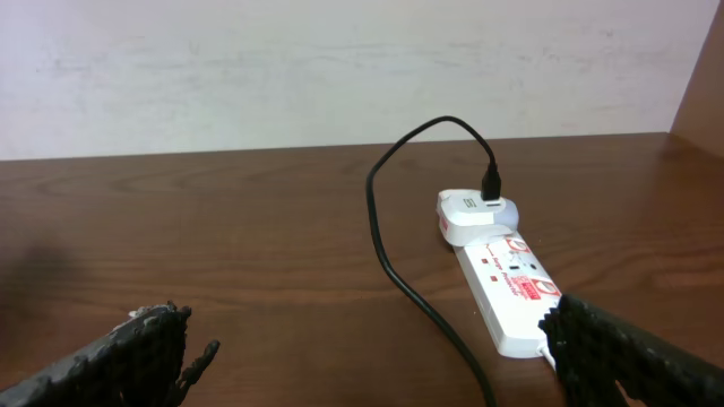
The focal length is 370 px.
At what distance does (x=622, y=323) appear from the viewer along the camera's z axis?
2.94 inches

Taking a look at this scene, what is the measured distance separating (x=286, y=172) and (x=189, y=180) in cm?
14.0

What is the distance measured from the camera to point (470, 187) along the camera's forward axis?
491 mm

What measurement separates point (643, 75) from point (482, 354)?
1.869 ft

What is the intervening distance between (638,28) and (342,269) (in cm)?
57.2

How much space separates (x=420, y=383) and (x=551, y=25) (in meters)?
0.536

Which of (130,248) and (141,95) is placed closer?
(130,248)

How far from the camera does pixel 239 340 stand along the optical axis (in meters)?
0.292

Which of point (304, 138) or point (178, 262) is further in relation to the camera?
point (304, 138)

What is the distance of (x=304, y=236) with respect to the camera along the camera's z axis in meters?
0.407

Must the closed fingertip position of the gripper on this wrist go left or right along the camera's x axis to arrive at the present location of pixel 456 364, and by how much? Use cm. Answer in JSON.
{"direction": "right", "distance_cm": 7.2}

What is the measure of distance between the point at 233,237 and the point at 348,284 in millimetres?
151

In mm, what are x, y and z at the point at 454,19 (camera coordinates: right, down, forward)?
(138, -263, 527)

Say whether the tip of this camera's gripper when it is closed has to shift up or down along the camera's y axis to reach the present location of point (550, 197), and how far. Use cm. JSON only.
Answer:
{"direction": "up", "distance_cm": 4.1}

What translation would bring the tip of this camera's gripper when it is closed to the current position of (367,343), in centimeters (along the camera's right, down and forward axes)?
(0.7, 7.6, 19.2)

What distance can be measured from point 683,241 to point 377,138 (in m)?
0.418

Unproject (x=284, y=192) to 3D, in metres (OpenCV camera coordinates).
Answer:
(-0.099, -0.012, 0.491)

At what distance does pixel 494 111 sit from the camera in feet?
1.981

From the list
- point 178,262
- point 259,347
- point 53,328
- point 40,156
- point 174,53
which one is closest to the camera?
point 259,347

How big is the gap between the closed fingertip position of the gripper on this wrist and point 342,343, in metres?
0.208

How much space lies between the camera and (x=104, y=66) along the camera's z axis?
532 mm

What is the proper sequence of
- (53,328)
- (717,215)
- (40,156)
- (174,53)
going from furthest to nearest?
(40,156)
(174,53)
(717,215)
(53,328)

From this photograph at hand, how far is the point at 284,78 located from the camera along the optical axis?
1.831 ft

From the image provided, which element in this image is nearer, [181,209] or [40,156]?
[181,209]

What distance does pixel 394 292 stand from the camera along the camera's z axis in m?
0.333

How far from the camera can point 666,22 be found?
539mm

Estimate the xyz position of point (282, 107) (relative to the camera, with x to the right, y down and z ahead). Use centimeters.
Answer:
(-12.2, -14.9, 58.2)
